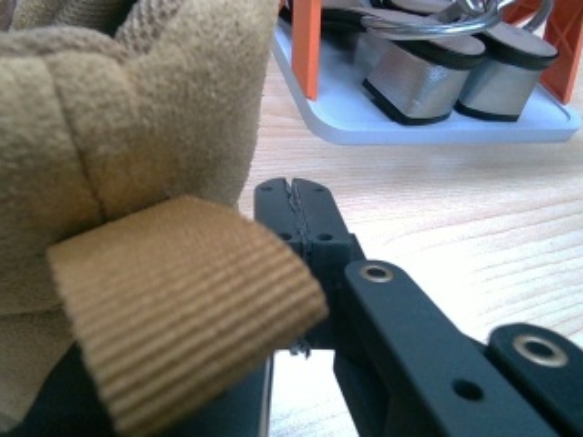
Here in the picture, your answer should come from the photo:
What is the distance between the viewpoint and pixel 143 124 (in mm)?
58

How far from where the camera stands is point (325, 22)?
30.8 centimetres

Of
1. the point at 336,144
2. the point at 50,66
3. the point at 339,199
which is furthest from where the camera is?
the point at 336,144

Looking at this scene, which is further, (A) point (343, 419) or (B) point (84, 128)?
(A) point (343, 419)

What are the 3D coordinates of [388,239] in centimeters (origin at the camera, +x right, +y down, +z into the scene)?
(5.2, 1.1, 21.9)

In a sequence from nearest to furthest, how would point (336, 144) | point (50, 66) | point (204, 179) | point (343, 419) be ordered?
point (50, 66) < point (204, 179) < point (343, 419) < point (336, 144)

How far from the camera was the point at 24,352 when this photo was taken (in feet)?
0.22

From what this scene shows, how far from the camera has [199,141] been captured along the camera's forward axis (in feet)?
0.22

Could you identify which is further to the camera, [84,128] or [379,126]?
[379,126]

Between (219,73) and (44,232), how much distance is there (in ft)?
0.12

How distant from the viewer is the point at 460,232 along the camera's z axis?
0.24 m

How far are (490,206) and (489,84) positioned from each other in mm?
90

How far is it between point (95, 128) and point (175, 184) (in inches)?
0.75

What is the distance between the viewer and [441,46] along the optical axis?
237 mm

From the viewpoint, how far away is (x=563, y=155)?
0.32 m

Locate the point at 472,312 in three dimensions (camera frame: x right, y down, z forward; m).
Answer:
(0.090, 0.047, 0.203)

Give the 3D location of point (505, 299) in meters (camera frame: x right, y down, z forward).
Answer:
(0.111, 0.042, 0.214)

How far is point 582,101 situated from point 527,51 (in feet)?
0.57

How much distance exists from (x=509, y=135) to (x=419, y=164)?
0.09 m

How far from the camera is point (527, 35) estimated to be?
0.29 m

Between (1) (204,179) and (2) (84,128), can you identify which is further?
(1) (204,179)

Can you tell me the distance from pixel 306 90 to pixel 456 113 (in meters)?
0.12

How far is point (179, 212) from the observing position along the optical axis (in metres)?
0.07
